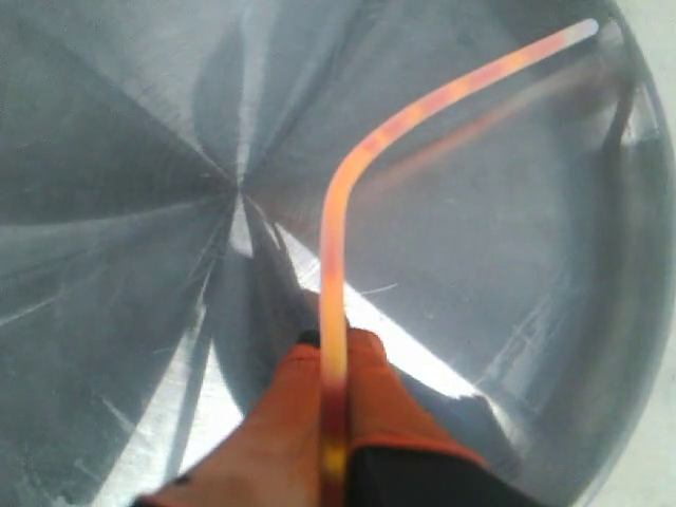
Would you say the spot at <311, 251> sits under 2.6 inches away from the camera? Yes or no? no
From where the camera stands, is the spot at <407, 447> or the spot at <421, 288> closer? the spot at <407, 447>
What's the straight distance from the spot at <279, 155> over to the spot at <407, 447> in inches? 4.3 inches
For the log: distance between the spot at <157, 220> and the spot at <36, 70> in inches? 2.4 inches
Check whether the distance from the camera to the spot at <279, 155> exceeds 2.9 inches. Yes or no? yes
